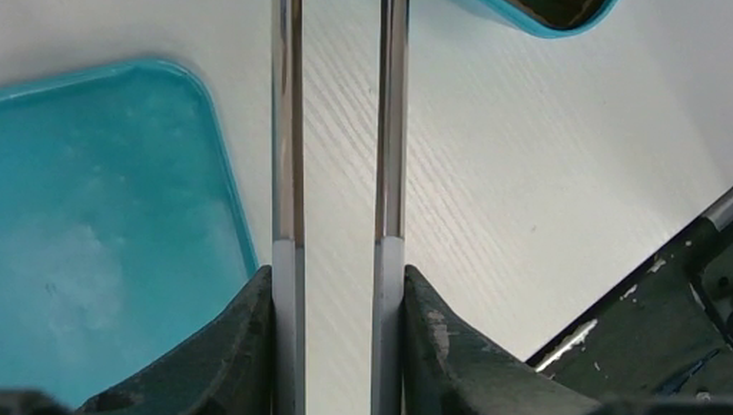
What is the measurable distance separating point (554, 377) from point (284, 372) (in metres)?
0.227

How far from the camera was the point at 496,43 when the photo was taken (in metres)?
0.268

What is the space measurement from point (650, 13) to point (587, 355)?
16.5cm

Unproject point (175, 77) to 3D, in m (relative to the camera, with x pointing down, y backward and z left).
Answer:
(-0.050, -0.235, 0.074)

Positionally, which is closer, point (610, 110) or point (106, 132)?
point (106, 132)

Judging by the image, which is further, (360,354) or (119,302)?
(360,354)

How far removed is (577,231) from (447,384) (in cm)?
23.4

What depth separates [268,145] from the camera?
0.822 ft

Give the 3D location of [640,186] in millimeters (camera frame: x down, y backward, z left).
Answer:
(-10, -299, -131)

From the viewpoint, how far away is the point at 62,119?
22.7 centimetres

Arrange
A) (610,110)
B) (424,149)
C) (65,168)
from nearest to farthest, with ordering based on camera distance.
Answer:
(65,168)
(424,149)
(610,110)

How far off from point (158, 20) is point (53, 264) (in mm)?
102

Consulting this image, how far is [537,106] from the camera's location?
278 millimetres

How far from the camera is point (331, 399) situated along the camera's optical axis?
27.7 centimetres

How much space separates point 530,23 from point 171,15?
0.133m

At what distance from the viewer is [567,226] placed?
0.961 ft

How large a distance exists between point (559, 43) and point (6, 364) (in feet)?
0.871

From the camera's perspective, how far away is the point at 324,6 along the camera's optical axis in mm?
246

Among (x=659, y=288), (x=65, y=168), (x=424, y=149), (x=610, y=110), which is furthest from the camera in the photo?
(x=659, y=288)

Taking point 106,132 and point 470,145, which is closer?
point 106,132

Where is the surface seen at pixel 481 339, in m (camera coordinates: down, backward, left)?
(0.021, -0.099, -0.018)

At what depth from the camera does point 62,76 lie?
22.5 centimetres

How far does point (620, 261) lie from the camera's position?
304 mm
